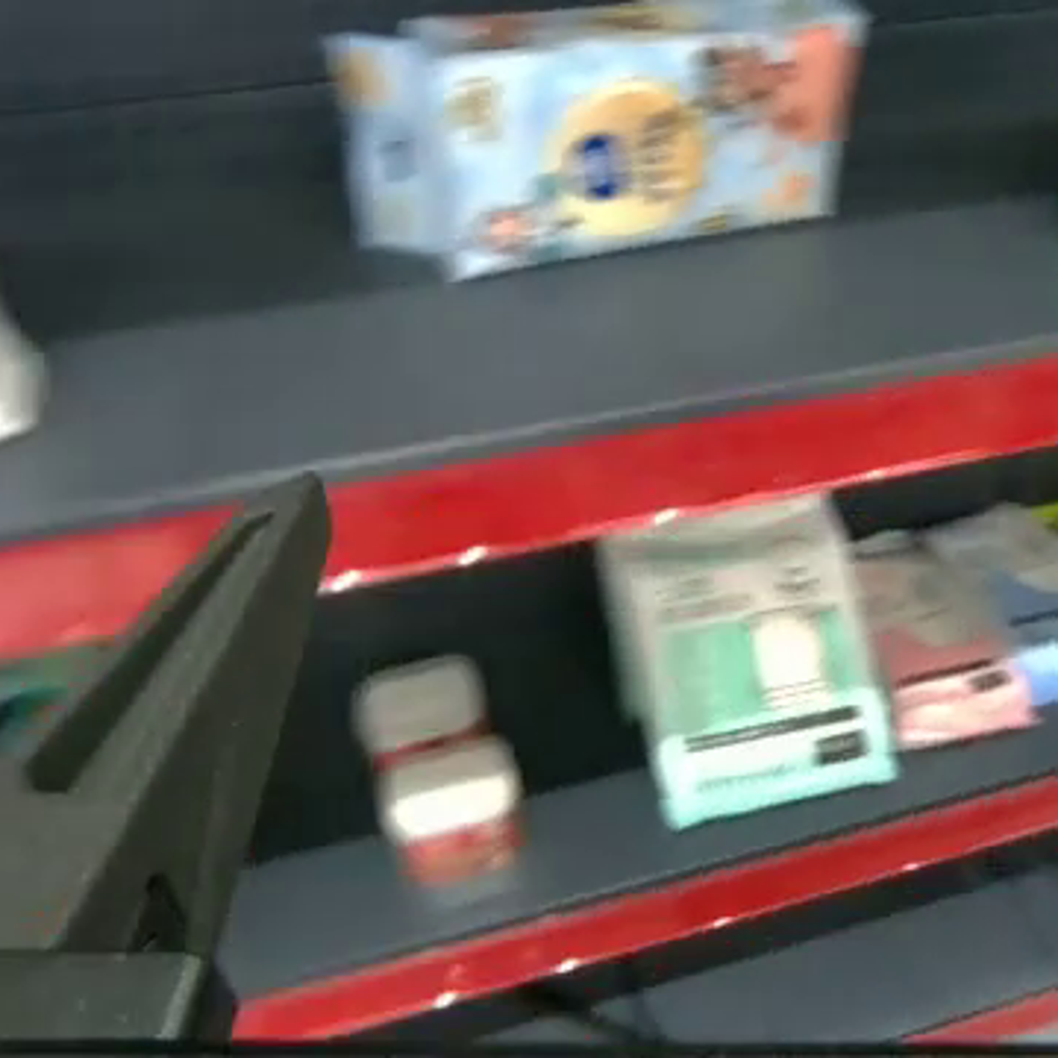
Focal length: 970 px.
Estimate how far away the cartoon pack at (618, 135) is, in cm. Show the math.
Actual size ≈ 25.5 cm
Edges: (349, 154), (845, 120)
Size in the image = √((845 − 349)² + (154 − 120)²) = 497 px
Distance = focal length × actual size / size in the image = 970 × 25.5 / 497 = 49.8 cm
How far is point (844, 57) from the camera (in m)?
0.47
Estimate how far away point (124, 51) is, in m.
0.55
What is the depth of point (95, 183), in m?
0.59
